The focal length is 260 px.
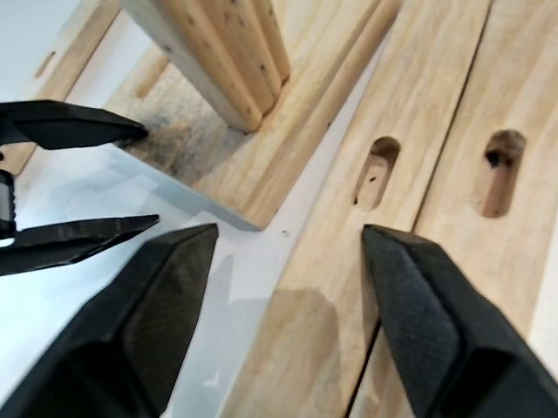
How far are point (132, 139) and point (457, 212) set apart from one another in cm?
16.9

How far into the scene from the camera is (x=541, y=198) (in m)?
0.087

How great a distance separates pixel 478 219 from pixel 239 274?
9.9 centimetres

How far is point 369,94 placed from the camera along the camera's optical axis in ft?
0.387

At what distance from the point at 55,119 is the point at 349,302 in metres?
0.166

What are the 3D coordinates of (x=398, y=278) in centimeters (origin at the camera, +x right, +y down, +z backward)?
(3.1, 1.4, -7.1)

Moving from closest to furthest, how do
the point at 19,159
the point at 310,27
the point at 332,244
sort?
the point at 332,244 → the point at 310,27 → the point at 19,159

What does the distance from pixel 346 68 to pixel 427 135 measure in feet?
0.180

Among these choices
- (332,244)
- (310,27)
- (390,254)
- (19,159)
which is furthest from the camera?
(19,159)

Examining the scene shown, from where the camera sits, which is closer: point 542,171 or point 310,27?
point 542,171

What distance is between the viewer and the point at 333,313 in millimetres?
95

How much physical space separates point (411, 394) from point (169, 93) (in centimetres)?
18.2

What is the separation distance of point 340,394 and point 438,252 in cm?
5.6

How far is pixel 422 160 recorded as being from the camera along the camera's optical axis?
4.04 inches

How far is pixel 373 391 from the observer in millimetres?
84

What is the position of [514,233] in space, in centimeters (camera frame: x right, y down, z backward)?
(7.6, 0.3, -8.6)

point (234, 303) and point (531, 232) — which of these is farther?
point (234, 303)

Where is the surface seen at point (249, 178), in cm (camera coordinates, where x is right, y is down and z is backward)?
(-1.5, -2.2, -12.4)

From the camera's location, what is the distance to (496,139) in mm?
99

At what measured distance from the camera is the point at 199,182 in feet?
0.432

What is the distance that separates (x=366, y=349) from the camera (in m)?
0.089

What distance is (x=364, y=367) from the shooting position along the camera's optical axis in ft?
0.290

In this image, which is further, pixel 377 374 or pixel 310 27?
pixel 310 27
